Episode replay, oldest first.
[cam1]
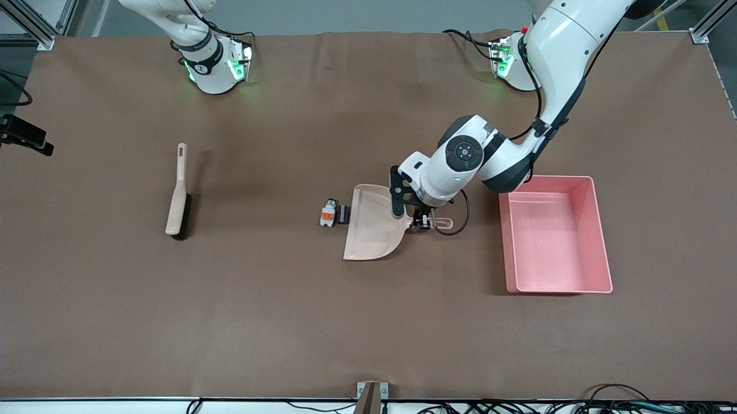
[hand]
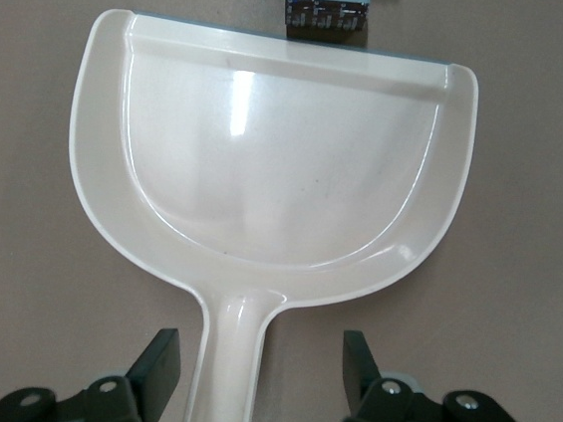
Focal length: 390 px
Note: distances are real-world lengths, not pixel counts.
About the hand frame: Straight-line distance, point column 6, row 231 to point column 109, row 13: 155 mm.
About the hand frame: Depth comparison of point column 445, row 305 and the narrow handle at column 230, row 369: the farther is point column 445, row 305.
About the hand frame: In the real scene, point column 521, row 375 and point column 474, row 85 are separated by 188 mm, point to point.
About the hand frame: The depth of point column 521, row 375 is 246 mm.
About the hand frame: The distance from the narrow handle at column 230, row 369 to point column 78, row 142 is 143 mm.
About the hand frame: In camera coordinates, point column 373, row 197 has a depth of 248 mm.
